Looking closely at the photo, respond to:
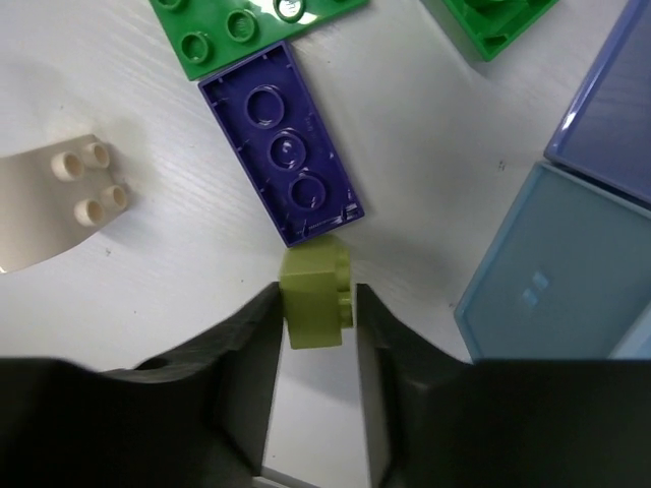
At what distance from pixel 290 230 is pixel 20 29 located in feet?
0.368

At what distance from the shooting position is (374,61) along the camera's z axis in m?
0.135

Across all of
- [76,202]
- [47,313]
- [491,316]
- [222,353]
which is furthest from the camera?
[47,313]

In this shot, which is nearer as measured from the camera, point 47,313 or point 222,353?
point 222,353

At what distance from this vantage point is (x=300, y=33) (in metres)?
0.127

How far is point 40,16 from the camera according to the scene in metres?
0.131

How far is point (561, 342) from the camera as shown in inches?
4.45

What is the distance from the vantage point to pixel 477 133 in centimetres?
14.5

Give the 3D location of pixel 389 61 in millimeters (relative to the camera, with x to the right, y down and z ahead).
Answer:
(19, -61, 135)

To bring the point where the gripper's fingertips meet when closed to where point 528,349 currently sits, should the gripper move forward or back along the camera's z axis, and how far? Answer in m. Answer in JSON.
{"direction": "back", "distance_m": 0.023}

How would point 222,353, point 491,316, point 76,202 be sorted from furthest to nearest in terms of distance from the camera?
point 491,316, point 76,202, point 222,353

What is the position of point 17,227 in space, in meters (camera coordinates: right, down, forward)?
(-0.093, -0.004, 0.115)

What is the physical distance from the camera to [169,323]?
18.0cm

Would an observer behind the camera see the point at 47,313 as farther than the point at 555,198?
Yes

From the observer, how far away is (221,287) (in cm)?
17.2

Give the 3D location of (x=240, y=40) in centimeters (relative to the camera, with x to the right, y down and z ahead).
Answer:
(-2.9, -6.2, 12.2)

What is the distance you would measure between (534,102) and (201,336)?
0.435ft

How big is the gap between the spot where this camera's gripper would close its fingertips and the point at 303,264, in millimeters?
15

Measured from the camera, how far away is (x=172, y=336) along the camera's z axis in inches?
7.22

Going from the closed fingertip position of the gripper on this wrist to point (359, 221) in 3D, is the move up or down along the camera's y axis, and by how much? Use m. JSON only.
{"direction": "up", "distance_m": 0.027}

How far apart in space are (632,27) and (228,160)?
0.464ft

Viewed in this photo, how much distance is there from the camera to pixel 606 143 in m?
0.137

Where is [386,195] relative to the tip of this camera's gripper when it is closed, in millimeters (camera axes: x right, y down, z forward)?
(26, -37, 5)

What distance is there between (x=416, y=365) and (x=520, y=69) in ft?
0.372

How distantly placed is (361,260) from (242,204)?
5.3 centimetres

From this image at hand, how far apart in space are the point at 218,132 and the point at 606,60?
0.135 meters
